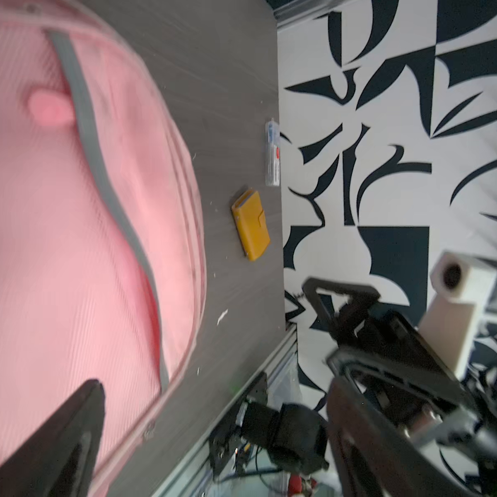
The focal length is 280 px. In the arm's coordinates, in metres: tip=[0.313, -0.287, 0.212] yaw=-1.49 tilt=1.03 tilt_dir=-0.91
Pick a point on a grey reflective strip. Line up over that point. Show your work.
Grey reflective strip: pixel (62, 44)
Spot straight below the gripper: (54, 340)
Gap right in the picture: about -0.013 m, after correcting for the viewing angle (in raw pixels, the point is right of the landing spot)
Gap up in the picture: about 0.138 m
Picture right, in the arm's axes = (cos(yaw), sin(yaw)) = (cos(-1.49), sin(-1.49)) = (0.081, -0.997)
Picture up, in the arm's axes = (-sin(yaw), cos(yaw)) = (0.997, 0.081)
Move = gap right * picture right + gap up * picture up = -0.013 * (0.081, -0.997) + 0.138 * (0.997, 0.081) = (0.137, 0.024) m
Goal = tip + move = (0.313, -0.287) + (0.137, 0.024) = (0.450, -0.263) m
Distance to move = sqrt(0.137^2 + 0.024^2) = 0.139 m
Already lined up (within 0.02 m)? 0.139 >= 0.02, so no
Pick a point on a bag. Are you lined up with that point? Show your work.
Bag: pixel (4, 244)
Spot straight below the gripper: (54, 340)
Gap right in the picture: about -0.026 m
Gap up in the picture: about 0.050 m
Picture right, in the arm's axes = (cos(yaw), sin(yaw)) = (cos(-1.49), sin(-1.49)) = (0.081, -0.997)
Picture up, in the arm's axes = (-sin(yaw), cos(yaw)) = (0.997, 0.081)
Move = gap right * picture right + gap up * picture up = -0.026 * (0.081, -0.997) + 0.050 * (0.997, 0.081) = (0.048, 0.030) m
Goal = tip + move = (0.313, -0.287) + (0.048, 0.030) = (0.361, -0.257) m
Distance to move = sqrt(0.048^2 + 0.030^2) = 0.057 m
Lined up (within 0.02 m)? 0.057 >= 0.02, so no
